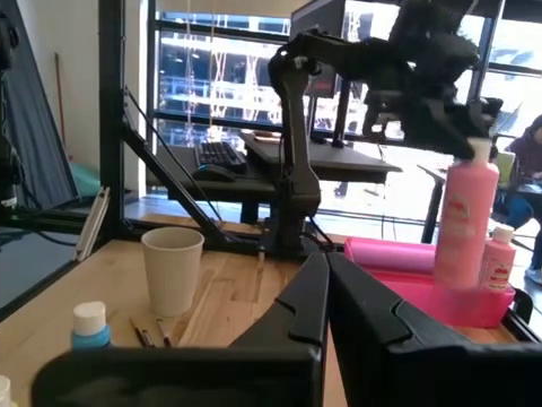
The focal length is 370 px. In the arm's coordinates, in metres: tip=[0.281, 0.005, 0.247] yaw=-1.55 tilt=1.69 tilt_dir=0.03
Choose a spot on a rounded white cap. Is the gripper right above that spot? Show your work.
Rounded white cap: at (90, 318)
Going straight down, the gripper lands: below the picture
Error right in the picture ≈ -0.185 m
Error up in the picture ≈ 0.200 m
Picture right, in the arm's axes = (cos(yaw), sin(yaw)) = (cos(-1.55), sin(-1.55)) = (0.021, -1.000)
Picture up, in the arm's axes = (-sin(yaw), cos(yaw)) = (1.000, 0.021)
Move = error right × picture right + error up × picture up = -0.185 × (0.021, -1.000) + 0.200 × (1.000, 0.021) = (0.196, 0.189) m
New position = tip + move = (0.281, 0.005) + (0.196, 0.189) = (0.477, 0.194) m
Length of the move = √(0.196² + 0.189²) = 0.272 m
Lined up (within 0.02 m)? 0.272 ≥ 0.02, so no
